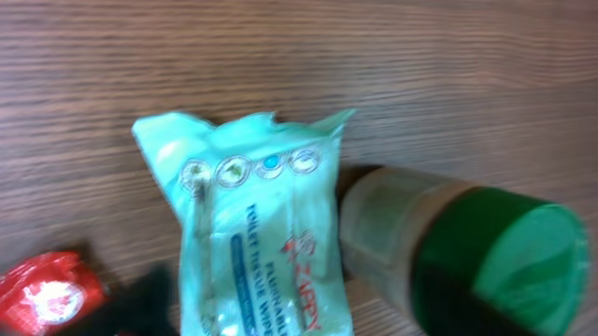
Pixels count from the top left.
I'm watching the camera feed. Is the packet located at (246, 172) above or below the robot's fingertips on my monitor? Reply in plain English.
In the shot, the packet located at (246, 172) is above the robot's fingertips.
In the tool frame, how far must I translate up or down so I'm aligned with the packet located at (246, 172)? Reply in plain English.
The TCP, moving up or down in the gripper frame to center on the packet located at (246, 172), needs to go 2 centimetres up.
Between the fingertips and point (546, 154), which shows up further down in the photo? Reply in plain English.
The fingertips are further down in the photo.
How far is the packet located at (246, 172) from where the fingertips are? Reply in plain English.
The distance from the fingertips to the packet located at (246, 172) is 4 centimetres.
